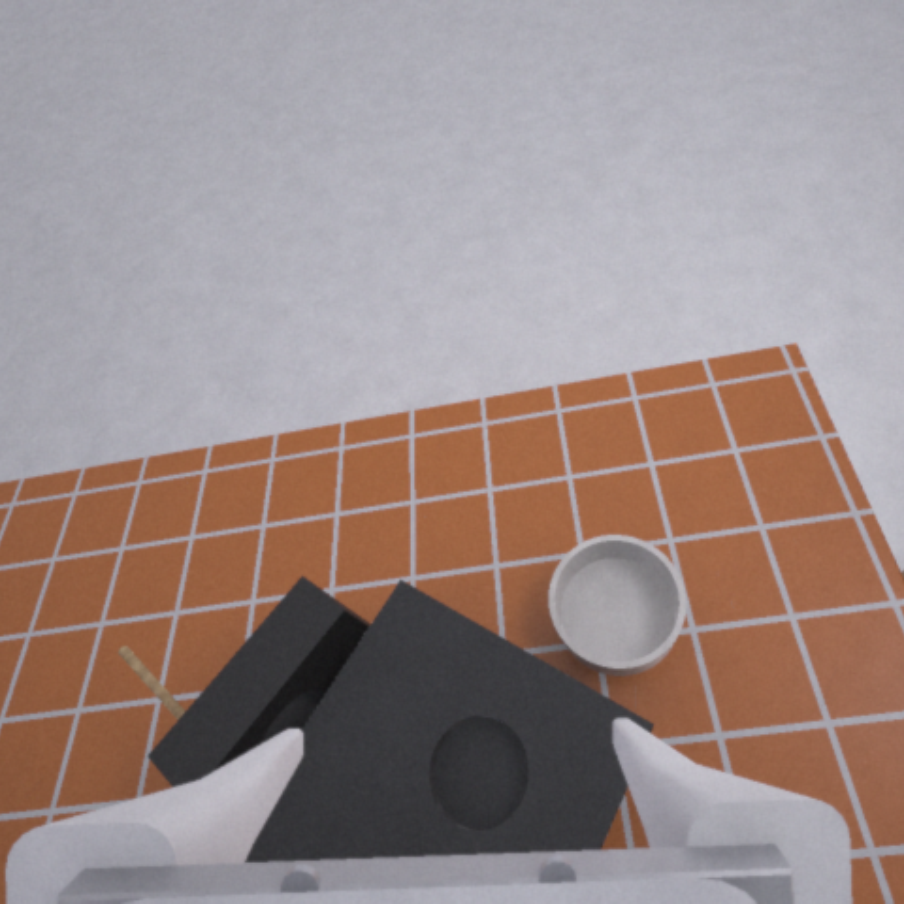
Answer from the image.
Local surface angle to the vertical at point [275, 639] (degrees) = 90
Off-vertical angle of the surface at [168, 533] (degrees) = 90
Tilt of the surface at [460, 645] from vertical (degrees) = 90
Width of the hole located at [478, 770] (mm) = 37
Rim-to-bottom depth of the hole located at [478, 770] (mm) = 7
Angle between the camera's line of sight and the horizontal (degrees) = 56
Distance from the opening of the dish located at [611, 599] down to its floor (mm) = 22
